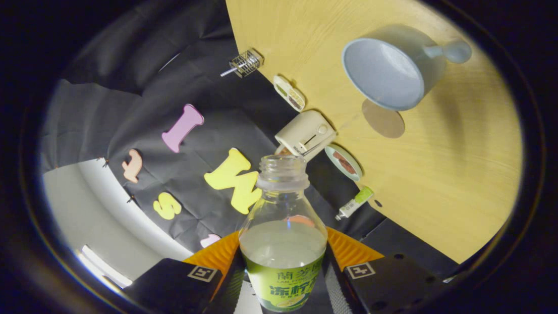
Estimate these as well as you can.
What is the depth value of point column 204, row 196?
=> Estimated at 79.0 centimeters.
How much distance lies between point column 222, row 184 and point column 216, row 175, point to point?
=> Roughly 6.2 centimeters in a straight line.
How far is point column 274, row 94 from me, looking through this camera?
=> 70.9 centimeters from the camera.
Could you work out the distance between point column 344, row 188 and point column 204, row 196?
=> Somewhere around 78.0 centimeters.
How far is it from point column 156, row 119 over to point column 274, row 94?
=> Looks like 71.1 centimeters.
